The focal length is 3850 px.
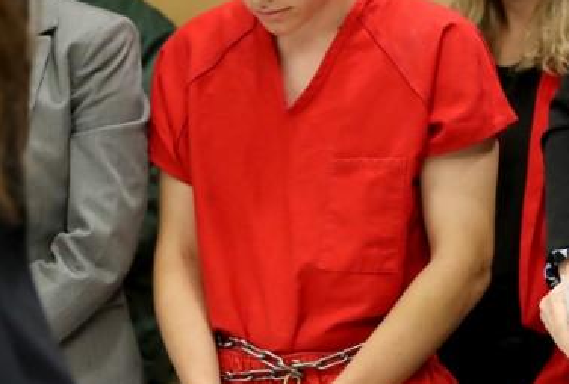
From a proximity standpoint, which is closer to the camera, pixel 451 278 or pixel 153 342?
pixel 451 278

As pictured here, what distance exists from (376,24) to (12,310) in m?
3.34

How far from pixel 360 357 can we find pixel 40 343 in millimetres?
2974

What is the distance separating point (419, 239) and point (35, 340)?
10.8 feet

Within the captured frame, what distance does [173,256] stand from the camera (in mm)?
5975

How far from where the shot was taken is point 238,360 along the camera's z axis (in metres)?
5.69

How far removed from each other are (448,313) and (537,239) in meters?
0.59

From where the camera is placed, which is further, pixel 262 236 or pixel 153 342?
pixel 153 342

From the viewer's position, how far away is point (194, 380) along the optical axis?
5.63 m

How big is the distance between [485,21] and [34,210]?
1068 millimetres

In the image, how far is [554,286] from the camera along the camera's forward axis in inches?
201

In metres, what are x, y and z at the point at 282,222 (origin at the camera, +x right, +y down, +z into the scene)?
(0.00, 0.05, 5.70)

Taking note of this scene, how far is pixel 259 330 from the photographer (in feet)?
18.5

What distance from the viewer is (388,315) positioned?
557 cm

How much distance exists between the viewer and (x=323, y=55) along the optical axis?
230 inches

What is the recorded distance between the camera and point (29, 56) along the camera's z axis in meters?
2.65

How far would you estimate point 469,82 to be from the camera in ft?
18.8

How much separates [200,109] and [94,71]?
370mm

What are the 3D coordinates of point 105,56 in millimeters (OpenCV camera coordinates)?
(-291, -220, 6243)

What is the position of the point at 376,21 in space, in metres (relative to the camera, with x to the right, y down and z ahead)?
(0.14, -0.26, 5.81)

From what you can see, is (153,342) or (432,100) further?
(153,342)
